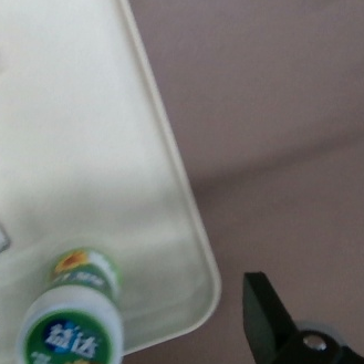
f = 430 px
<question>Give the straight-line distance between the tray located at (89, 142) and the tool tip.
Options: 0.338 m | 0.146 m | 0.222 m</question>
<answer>0.146 m</answer>
